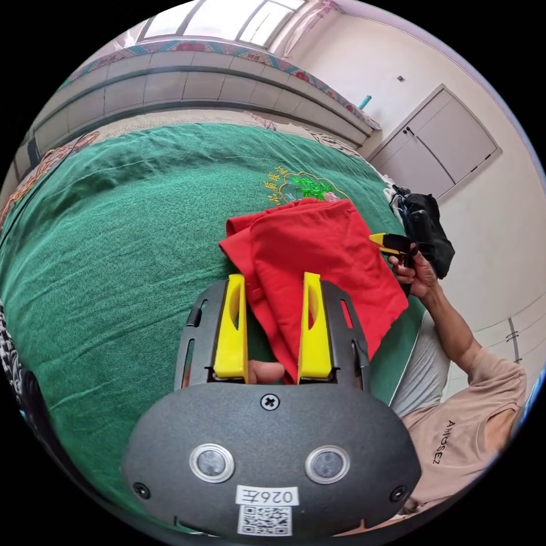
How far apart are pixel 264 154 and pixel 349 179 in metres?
0.44

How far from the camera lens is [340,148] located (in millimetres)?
889

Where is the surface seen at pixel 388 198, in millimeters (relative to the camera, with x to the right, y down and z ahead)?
(720, -472, 806)

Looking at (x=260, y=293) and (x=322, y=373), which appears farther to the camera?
(x=260, y=293)

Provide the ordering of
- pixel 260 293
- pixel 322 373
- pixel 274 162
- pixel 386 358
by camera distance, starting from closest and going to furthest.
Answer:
1. pixel 322 373
2. pixel 260 293
3. pixel 386 358
4. pixel 274 162

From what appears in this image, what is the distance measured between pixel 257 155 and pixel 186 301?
0.45 m

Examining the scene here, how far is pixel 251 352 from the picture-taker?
0.674ft

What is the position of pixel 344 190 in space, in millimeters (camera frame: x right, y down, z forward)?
(276, -322, 550)

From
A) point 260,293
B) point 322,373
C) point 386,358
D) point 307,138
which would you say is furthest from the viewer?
point 307,138

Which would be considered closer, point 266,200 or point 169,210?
point 169,210

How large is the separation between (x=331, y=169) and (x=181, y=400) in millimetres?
812

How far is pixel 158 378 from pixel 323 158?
873mm

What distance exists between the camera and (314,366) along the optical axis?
64mm

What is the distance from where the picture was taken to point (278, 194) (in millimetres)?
382

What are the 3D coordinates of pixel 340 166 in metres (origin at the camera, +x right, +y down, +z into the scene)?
(0.323, -0.519, 0.657)

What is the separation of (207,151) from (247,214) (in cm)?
24.0

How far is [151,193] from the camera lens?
0.25 meters

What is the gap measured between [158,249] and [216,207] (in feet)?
0.44

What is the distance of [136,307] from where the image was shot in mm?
171

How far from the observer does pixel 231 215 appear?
0.954ft

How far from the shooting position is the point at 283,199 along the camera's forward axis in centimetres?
38.2

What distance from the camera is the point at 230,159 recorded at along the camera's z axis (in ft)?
1.21

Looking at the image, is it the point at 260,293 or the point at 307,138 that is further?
the point at 307,138
